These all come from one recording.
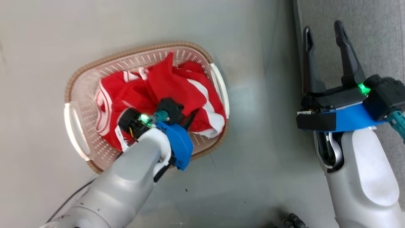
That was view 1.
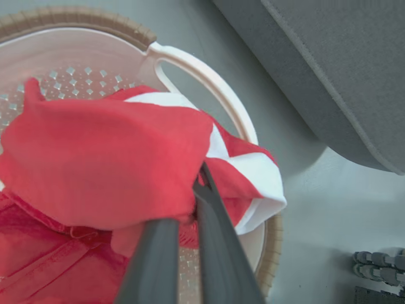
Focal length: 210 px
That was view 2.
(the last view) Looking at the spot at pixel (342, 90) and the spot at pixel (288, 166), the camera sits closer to the spot at pixel (342, 90).
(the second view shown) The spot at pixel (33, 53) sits 13.0 cm from the camera.
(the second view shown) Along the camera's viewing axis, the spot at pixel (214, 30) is 39.1 cm out.
